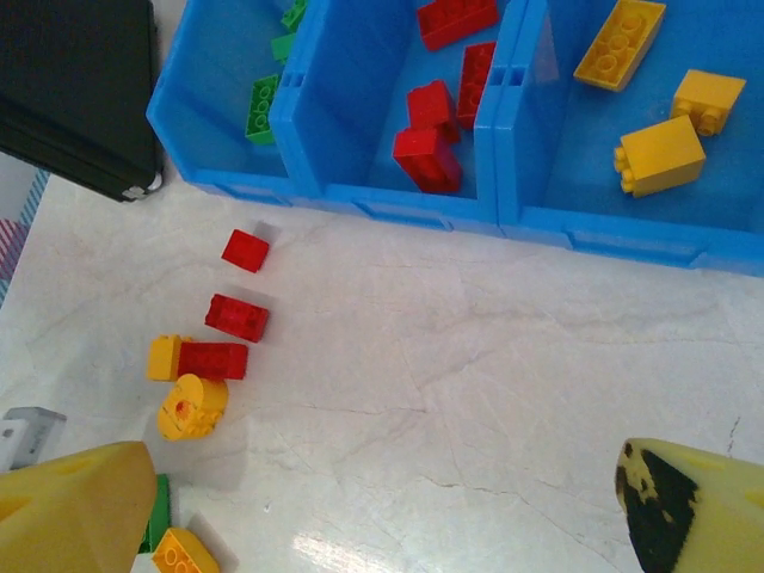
With the gripper at the image centre, which of its sides is more likely to bump the yellow brick at pixel (x=659, y=158), right or left? Format: JSON
=> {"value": "right"}
Would the yellow brick at pixel (x=659, y=158) have to move rightward in the picture to reach its centre? Format: JSON
=> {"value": "no"}
